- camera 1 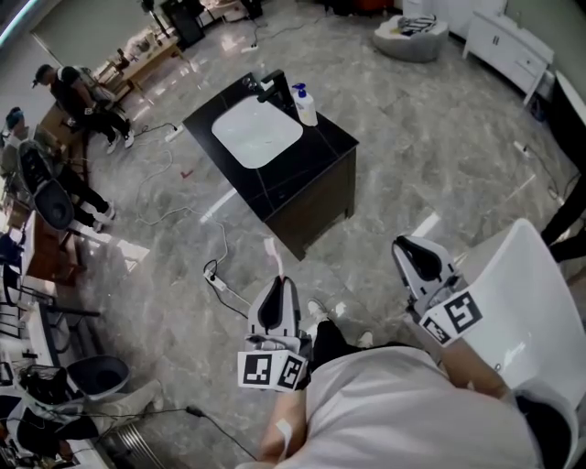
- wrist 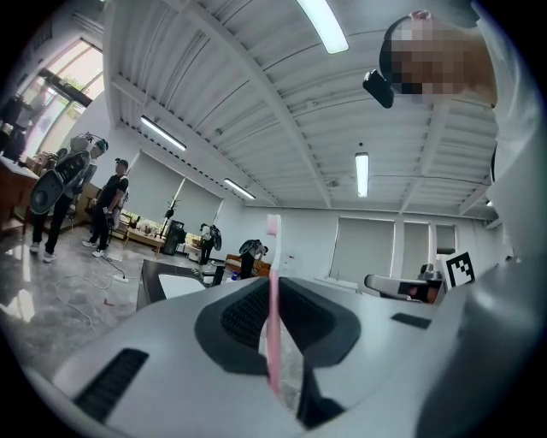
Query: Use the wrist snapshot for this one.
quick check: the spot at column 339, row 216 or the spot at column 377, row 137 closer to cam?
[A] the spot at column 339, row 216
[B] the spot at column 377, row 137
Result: [B]
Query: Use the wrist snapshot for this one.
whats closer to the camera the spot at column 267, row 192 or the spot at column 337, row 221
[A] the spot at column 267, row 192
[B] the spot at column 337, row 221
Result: [B]
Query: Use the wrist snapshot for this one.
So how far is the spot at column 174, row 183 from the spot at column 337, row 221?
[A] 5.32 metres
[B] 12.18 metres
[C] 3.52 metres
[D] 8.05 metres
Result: [A]
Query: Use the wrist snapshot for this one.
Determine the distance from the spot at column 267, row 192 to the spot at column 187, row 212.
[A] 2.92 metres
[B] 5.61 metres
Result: [A]
